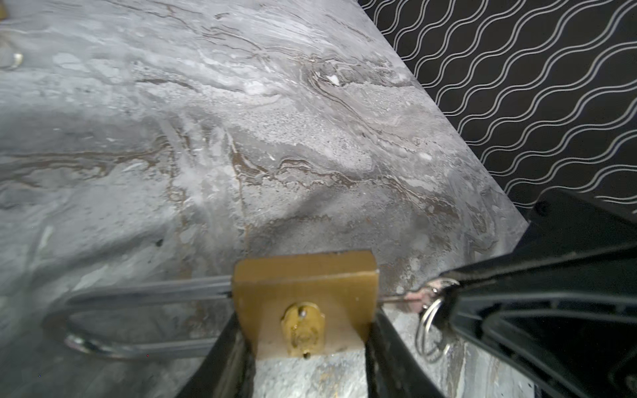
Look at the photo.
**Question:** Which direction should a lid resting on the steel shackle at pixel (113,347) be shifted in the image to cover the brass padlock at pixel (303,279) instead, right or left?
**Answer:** right

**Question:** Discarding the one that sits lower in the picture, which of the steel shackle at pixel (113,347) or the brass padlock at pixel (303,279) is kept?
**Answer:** the brass padlock

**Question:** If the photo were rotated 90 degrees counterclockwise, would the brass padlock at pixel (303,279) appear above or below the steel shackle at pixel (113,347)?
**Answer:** above

